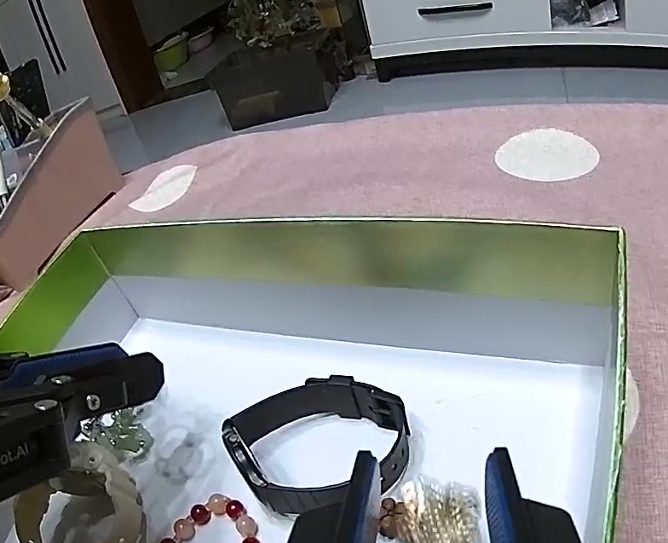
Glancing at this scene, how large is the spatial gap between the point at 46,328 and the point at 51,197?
0.775ft

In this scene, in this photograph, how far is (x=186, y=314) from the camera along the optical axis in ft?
0.949

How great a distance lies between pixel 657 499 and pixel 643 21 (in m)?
1.654

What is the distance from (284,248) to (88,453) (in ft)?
0.406

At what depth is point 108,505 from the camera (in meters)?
0.216

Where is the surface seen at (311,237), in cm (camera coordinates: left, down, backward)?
(0.9, -1.4, -21.1)

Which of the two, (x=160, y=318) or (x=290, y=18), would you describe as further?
(x=290, y=18)

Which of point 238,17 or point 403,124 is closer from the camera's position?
point 403,124

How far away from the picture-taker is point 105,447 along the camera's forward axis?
9.00 inches

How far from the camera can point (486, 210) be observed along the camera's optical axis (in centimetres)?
30.2

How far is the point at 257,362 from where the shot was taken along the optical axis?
10.12 inches

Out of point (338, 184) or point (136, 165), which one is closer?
point (338, 184)

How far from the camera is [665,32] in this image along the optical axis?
128.2 cm

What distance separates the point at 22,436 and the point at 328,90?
5.603 ft

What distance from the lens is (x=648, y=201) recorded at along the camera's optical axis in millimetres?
270

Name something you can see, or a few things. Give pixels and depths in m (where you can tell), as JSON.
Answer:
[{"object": "red bead string", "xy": [202, 517]}, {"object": "green box", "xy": [359, 227], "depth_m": 0.196}, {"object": "black watch", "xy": [317, 393], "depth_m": 0.210}, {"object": "silver bead ring", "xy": [185, 448]}, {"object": "blurred gold ornament", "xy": [440, 521], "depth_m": 0.162}]

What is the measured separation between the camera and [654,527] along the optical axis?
14.0 centimetres

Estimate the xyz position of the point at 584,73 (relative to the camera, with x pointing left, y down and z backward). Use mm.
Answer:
(-764, -660, -1462)
